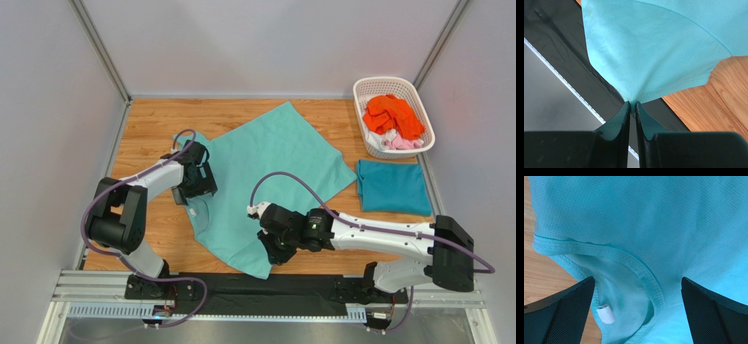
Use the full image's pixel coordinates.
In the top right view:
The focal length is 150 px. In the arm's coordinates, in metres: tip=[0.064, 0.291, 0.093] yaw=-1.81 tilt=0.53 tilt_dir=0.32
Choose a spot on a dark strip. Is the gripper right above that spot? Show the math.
Dark strip: at (574, 66)
Spot straight below the gripper: (650, 73)
Offset right in the picture ≈ -0.129 m
Offset up in the picture ≈ -0.002 m
Picture right, in the arm's axes = (cos(yaw), sin(yaw)) = (cos(-1.81), sin(-1.81)) = (-0.237, -0.972)
Picture up, in the arm's axes = (-sin(yaw), cos(yaw)) = (0.972, -0.237)
Move = offset right × picture right + offset up × picture up = -0.129 × (-0.237, -0.972) + (-0.002) × (0.972, -0.237) = (0.029, 0.126) m
Goal = tip + move = (0.064, 0.291) + (0.029, 0.126) = (0.093, 0.417) m
Length of the move = √(0.029² + 0.126²) = 0.129 m
Lined up (within 0.02 m)? 0.129 ≥ 0.02, so no
